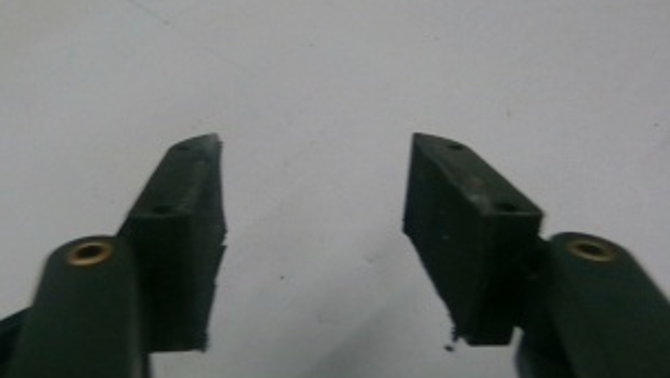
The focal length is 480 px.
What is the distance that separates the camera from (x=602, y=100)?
7.13 inches

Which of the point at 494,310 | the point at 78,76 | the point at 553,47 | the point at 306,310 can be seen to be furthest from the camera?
the point at 78,76

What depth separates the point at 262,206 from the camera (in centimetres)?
16.6

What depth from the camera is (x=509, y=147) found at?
0.564 feet

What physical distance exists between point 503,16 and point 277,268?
0.152m

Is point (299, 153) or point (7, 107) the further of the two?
point (7, 107)

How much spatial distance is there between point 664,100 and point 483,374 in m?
0.121

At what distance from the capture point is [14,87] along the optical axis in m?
0.231

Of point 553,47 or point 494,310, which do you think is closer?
point 494,310

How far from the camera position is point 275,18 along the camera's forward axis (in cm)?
24.0

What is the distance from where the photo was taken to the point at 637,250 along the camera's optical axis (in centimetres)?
14.3

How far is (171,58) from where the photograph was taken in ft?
0.756

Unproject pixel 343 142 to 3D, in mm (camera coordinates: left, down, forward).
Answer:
(-3, -17, 182)

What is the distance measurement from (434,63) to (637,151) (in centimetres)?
8.0

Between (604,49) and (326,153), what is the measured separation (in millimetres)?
117

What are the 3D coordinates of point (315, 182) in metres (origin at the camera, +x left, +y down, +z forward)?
(0.008, -0.002, 0.171)

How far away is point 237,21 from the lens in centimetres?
24.4

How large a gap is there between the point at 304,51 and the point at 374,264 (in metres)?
0.115

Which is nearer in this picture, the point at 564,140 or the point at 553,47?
the point at 564,140

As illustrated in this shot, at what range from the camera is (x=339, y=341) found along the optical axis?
0.437ft

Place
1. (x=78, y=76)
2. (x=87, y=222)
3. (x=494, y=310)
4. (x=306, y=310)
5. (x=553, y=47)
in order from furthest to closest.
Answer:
(x=78, y=76) → (x=553, y=47) → (x=87, y=222) → (x=306, y=310) → (x=494, y=310)

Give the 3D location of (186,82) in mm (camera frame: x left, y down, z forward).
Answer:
(68, -48, 216)

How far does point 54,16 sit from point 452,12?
0.224m
